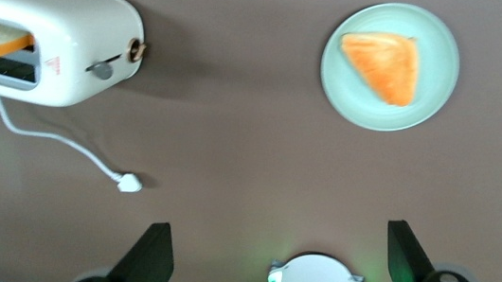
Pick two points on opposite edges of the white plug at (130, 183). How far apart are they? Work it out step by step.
Actual size ≈ 4.4 cm
Opposite edges: (117, 183), (141, 183)
Size in pixels = 141 − 117 = 24 px
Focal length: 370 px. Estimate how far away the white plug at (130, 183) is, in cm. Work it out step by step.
Depth = focal length × actual size / size in pixels = 370 × 4.4 / 24 = 67.8 cm
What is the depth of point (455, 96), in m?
0.573
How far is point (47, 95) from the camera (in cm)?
45.6
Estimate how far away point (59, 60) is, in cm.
43.8
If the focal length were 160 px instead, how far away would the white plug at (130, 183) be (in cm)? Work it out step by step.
Depth = focal length × actual size / size in pixels = 160 × 4.4 / 24 = 29.3 cm
